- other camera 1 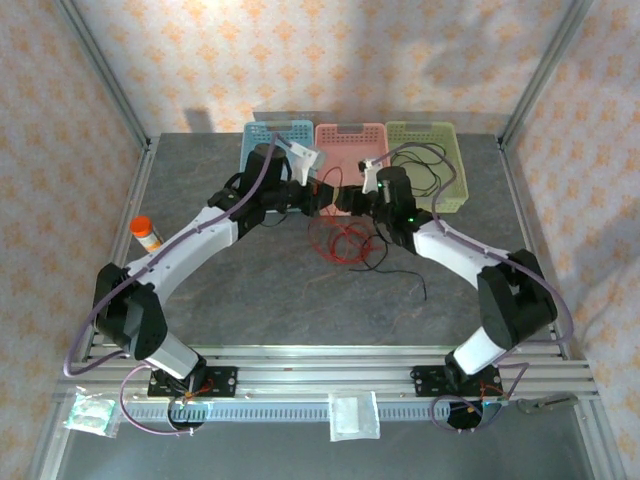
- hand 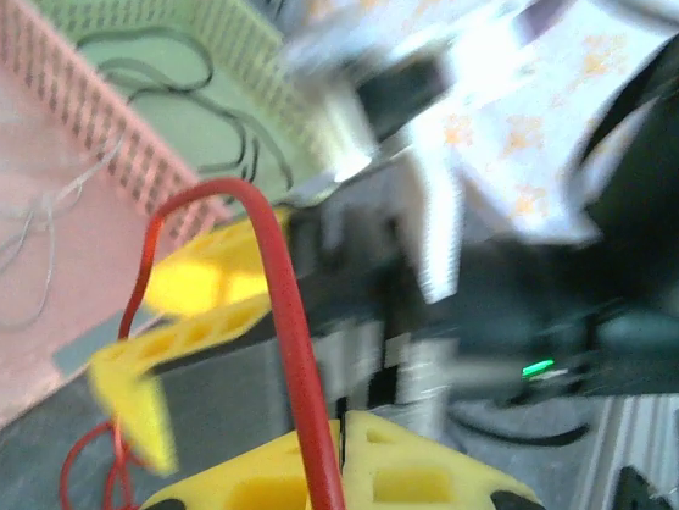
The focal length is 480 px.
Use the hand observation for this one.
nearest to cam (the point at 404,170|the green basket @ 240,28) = point at 404,170
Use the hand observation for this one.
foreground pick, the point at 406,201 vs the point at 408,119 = point at 408,119
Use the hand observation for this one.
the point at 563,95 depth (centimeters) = 57.9
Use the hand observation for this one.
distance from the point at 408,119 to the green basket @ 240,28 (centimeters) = 46.2
